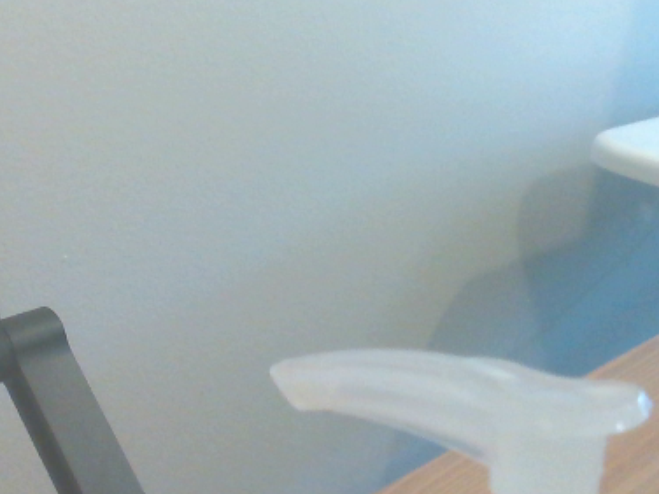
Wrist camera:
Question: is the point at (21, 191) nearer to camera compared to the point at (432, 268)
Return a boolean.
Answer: True

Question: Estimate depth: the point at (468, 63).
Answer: Roughly 47.4 inches.

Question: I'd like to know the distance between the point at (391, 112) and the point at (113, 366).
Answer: Roughly 15.8 inches.

